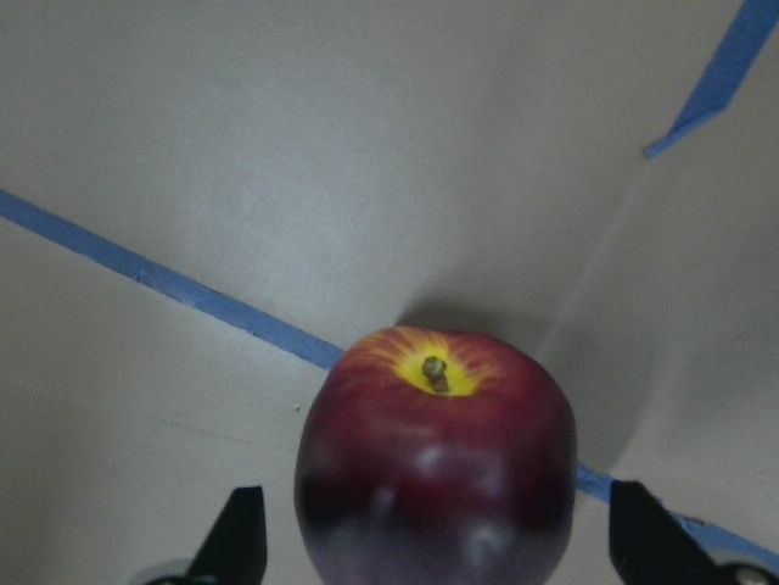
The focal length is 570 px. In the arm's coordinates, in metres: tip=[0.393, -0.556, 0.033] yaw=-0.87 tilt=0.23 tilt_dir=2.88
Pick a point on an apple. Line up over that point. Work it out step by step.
Apple: at (436, 468)
Going straight down, the gripper lands at: (433, 496)
Offset right in the picture ≈ 0.004 m
Offset up in the picture ≈ 0.027 m
Picture right, in the arm's axes = (cos(yaw), sin(yaw)) = (cos(-0.87), sin(-0.87)) = (0.645, -0.764)
Picture up, in the arm's axes = (-sin(yaw), cos(yaw)) = (0.764, 0.645)
Move = offset right × picture right + offset up × picture up = 0.004 × (0.645, -0.764) + 0.027 × (0.764, 0.645) = (0.023, 0.014) m
New position = tip + move = (0.393, -0.556) + (0.023, 0.014) = (0.416, -0.542) m
Length of the move = √(0.023² + 0.014²) = 0.027 m
Lined up before moving (within 0.02 m)? 0.027 ≥ 0.02, so no
